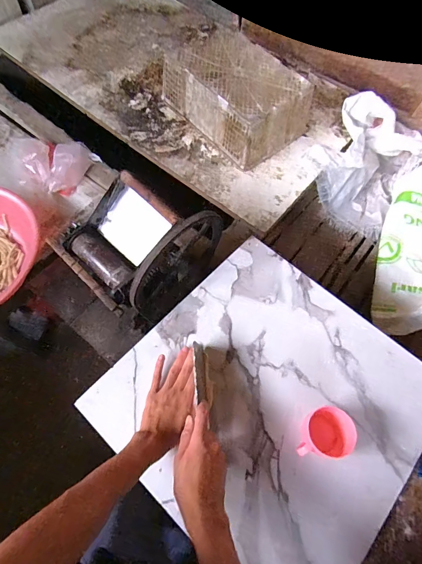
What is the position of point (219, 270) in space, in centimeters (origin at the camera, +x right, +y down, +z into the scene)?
(1.9, -2.5, 73.1)

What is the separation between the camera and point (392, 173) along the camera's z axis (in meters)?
1.334

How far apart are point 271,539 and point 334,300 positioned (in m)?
0.435

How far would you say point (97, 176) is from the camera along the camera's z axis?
45.03 inches

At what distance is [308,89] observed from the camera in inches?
43.29

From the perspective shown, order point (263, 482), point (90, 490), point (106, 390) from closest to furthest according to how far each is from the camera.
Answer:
point (90, 490) < point (263, 482) < point (106, 390)

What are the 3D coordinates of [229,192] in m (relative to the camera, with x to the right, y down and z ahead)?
(0.062, -0.294, 1.109)

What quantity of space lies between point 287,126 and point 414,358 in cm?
86.6

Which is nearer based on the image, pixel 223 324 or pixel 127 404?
pixel 127 404

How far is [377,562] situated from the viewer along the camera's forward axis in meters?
0.516

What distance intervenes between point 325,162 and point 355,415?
2.860 ft

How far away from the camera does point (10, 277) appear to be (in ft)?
3.182

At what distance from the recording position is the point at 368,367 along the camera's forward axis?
64.2cm

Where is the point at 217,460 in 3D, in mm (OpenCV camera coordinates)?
(9, 249, 470)

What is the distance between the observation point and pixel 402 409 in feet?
1.995

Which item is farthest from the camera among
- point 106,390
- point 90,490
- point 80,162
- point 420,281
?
point 80,162

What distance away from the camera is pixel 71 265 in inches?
28.32

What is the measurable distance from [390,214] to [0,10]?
5.686 ft

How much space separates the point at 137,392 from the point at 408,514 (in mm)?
488

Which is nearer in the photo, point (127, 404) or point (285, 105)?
point (127, 404)

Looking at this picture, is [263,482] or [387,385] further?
[387,385]

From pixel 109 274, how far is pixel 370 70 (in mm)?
1285

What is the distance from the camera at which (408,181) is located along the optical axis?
122.5 cm
